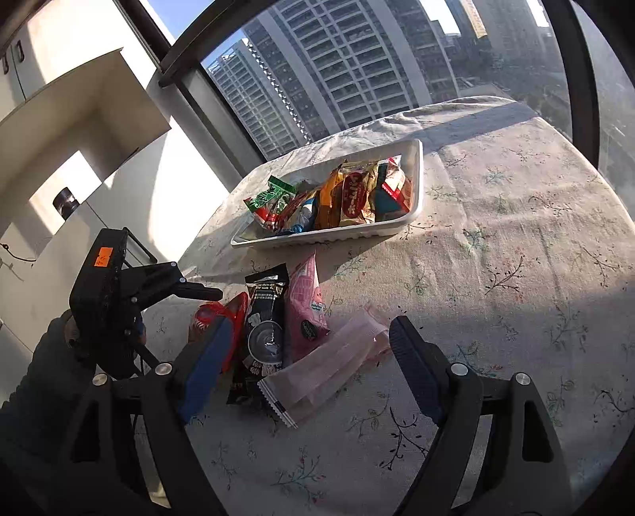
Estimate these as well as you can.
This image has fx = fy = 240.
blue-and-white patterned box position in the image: no blue-and-white patterned box visible
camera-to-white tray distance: 240 millimeters
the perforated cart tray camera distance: not in this picture
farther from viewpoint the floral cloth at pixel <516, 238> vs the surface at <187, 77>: the surface at <187, 77>
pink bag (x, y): <306, 302>
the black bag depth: 217 millimeters
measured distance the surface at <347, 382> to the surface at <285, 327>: 78 millimeters
